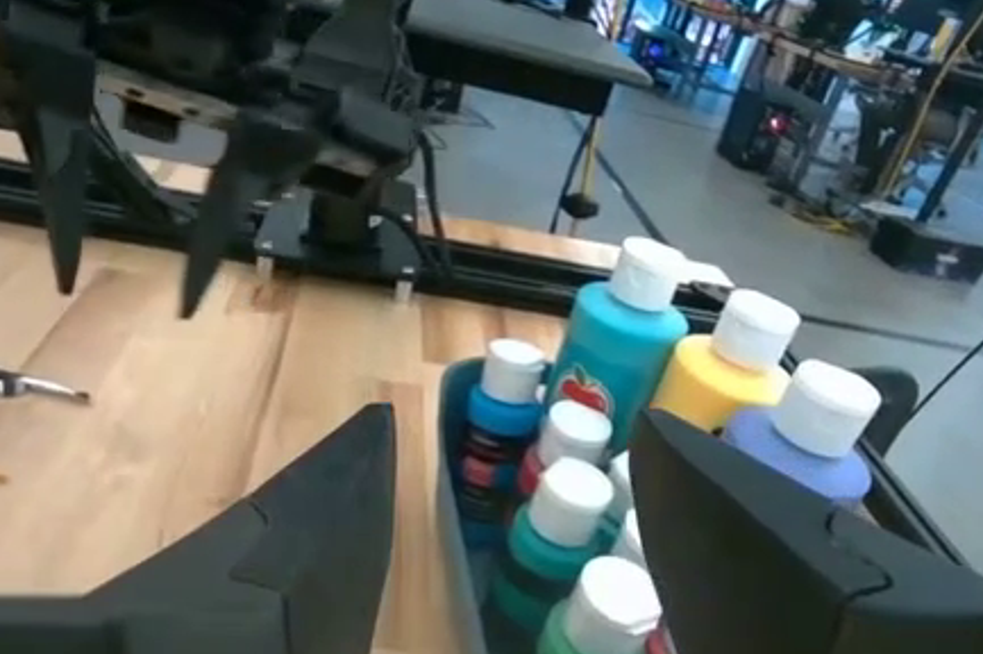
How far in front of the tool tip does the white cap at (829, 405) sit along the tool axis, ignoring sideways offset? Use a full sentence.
In the gripper's forward direction, the gap from the tips to the white cap at (829, 405) measures 5 in.
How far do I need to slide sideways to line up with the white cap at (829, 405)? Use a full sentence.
The sideways correction needed to align the end effector with the white cap at (829, 405) is 4 in right.
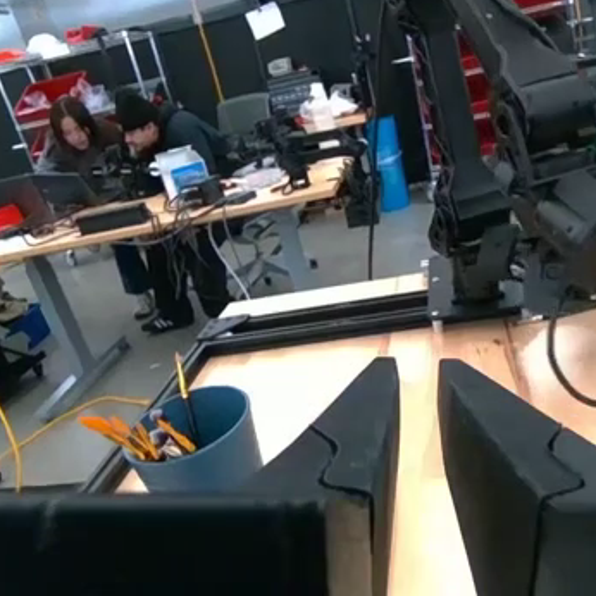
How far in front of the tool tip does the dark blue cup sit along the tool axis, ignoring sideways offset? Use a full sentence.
In the gripper's forward direction, the gap from the tips to the dark blue cup measures 8 in.
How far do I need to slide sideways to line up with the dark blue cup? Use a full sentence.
The sideways correction needed to align the end effector with the dark blue cup is 4 in left.
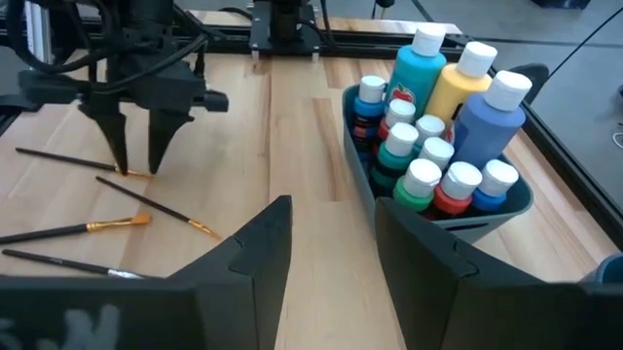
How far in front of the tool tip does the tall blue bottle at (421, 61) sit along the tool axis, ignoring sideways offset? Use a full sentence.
In the gripper's forward direction, the gap from the tips to the tall blue bottle at (421, 61) measures 9 in.
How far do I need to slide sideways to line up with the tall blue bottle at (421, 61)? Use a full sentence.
The sideways correction needed to align the end effector with the tall blue bottle at (421, 61) is 4 in right.
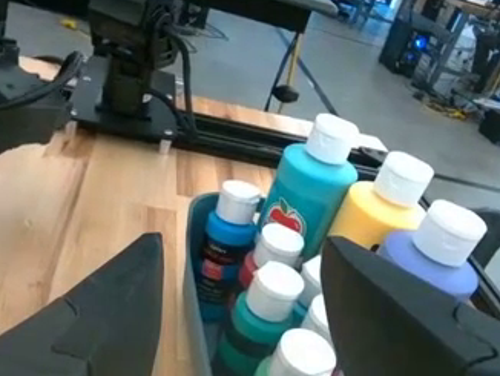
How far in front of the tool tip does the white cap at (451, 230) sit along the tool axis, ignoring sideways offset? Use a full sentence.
In the gripper's forward direction, the gap from the tips to the white cap at (451, 230) measures 5 in.
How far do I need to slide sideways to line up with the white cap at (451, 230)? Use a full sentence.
The sideways correction needed to align the end effector with the white cap at (451, 230) is 4 in right.
